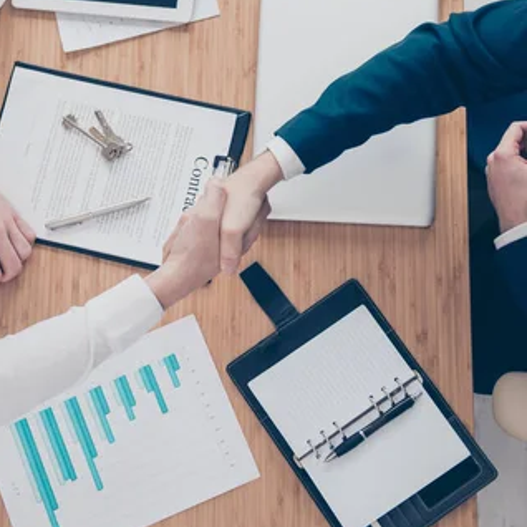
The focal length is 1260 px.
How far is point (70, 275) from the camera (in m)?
1.601
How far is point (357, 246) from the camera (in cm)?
158.1
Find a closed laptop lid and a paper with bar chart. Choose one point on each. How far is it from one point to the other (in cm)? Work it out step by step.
Closed laptop lid: pixel (322, 57), depth ≈ 160.9 cm
Paper with bar chart: pixel (121, 449), depth ≈ 156.2 cm
Gap across the image ≈ 55.1 cm
Depth gap = 160.9 - 156.2 = 4.7 cm
Total distance = sqrt(gap across the image^2 + depth gap^2) = sqrt(55.1^2 + 4.7^2) = 55.3 cm
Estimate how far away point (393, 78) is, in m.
1.532
